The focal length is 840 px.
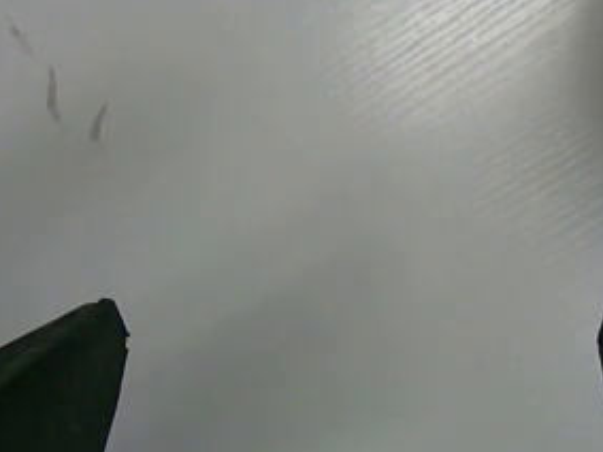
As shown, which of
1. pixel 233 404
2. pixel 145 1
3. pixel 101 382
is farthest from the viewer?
pixel 233 404

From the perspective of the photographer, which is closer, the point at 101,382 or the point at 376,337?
the point at 101,382

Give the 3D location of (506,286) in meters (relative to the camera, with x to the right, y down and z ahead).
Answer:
(0.075, 0.022, 0.299)

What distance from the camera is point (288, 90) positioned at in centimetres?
28.7

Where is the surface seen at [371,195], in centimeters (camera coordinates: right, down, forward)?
(2.5, -1.1, 29.3)

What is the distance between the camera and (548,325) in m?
0.301

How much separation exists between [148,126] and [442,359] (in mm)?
132

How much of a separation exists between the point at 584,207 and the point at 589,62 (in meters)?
0.052

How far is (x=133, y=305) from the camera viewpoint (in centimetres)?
29.8

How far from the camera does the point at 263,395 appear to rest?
30.3cm

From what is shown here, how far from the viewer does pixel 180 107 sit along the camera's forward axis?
0.943 feet

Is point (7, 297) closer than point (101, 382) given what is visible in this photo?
No

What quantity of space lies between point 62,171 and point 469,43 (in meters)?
0.145

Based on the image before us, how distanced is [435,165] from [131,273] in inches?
4.41

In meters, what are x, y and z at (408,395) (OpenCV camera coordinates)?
(0.039, 0.062, 0.304)

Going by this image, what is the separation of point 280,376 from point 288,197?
2.54 inches

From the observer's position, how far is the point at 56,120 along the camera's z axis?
0.943 ft

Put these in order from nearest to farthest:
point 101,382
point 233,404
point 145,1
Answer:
point 101,382, point 145,1, point 233,404

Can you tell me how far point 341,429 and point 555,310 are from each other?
90mm

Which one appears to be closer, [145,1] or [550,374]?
[145,1]

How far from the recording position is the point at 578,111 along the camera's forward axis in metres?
0.290

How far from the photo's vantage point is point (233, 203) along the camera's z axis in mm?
293

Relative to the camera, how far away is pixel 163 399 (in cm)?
30.3
